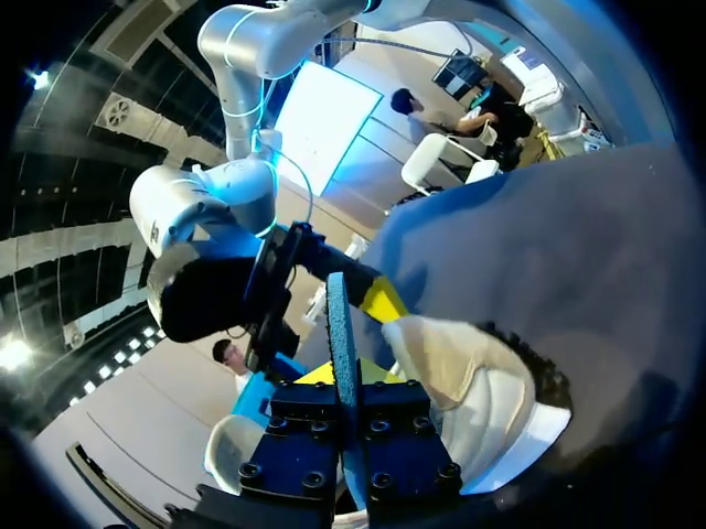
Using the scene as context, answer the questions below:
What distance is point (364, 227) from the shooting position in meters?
2.241

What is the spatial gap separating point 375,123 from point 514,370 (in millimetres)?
2024

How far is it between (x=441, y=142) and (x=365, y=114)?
0.580 metres

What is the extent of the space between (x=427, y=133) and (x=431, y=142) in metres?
0.331

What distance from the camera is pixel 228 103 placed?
1.088 feet

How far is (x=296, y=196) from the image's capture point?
2192 millimetres

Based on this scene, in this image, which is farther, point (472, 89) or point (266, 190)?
point (472, 89)

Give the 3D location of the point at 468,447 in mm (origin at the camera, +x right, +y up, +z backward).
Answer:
(46, -71, -63)

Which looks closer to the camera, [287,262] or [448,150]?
[287,262]

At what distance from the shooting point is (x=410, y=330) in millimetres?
94

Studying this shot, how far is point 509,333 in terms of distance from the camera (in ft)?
0.524

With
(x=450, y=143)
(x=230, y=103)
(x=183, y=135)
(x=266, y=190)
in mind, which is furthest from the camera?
(x=183, y=135)

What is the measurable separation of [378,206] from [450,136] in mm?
935

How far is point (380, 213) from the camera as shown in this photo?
2133 millimetres

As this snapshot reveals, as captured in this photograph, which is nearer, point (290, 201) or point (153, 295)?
point (153, 295)

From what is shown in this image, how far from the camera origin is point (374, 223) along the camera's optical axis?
7.191 ft

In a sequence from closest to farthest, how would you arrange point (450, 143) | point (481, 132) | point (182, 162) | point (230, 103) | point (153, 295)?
1. point (153, 295)
2. point (230, 103)
3. point (450, 143)
4. point (481, 132)
5. point (182, 162)

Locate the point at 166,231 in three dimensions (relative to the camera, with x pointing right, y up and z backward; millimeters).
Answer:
(-163, 33, -156)

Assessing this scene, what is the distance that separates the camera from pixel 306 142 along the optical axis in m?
1.656

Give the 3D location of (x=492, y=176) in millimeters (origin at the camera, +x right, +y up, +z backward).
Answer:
(240, 158, -320)

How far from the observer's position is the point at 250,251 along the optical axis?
0.525 feet

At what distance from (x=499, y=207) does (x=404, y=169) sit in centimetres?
128.2

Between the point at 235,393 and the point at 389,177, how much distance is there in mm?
2621
